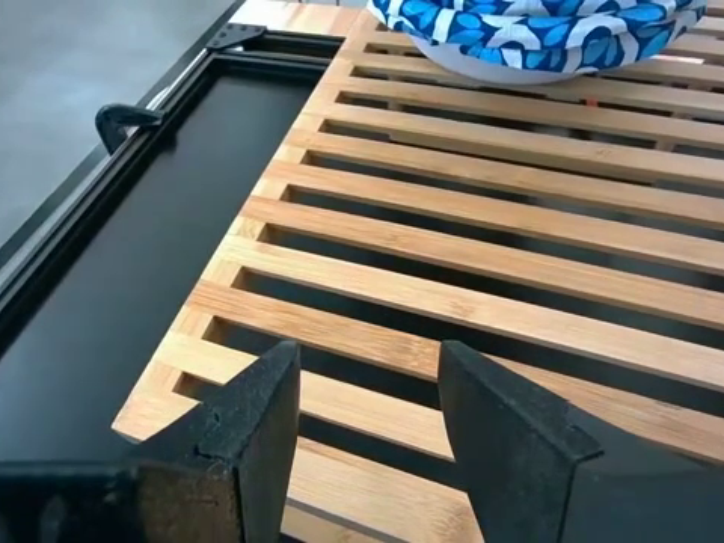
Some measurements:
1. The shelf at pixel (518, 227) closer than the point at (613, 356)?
No.
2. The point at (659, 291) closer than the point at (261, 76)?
Yes.
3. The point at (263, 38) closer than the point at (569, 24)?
No.
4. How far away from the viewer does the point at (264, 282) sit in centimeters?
Estimated at 22.1 cm.
